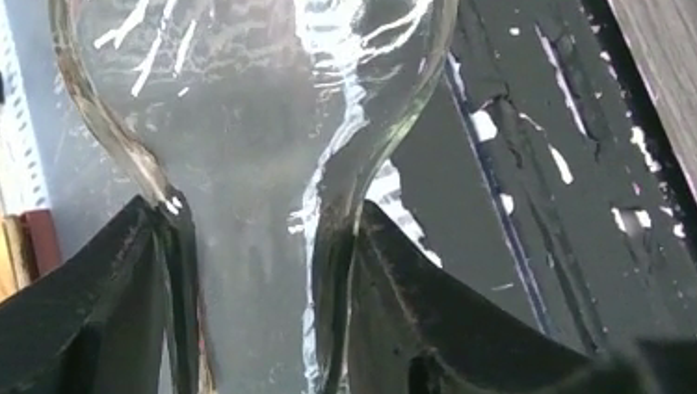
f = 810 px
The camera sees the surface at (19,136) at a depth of 25 in.
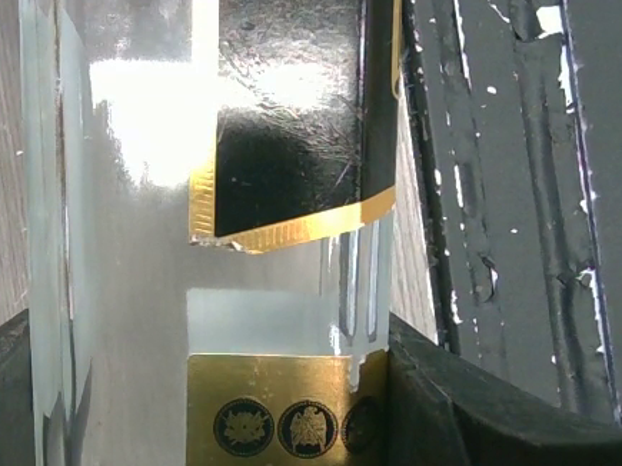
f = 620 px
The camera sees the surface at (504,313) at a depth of 11 in.
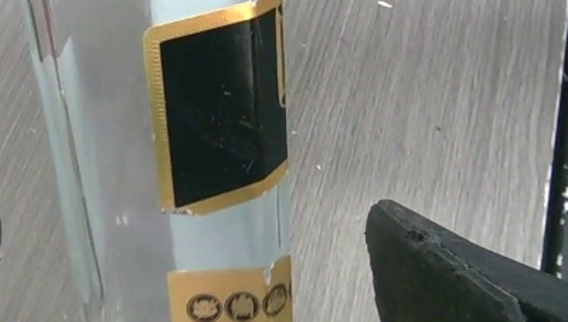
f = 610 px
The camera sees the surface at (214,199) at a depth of 6 in.
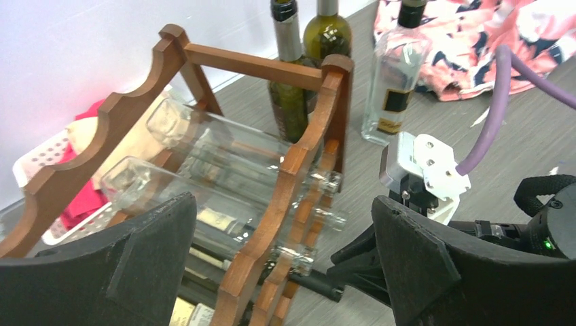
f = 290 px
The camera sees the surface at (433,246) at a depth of 3 in.
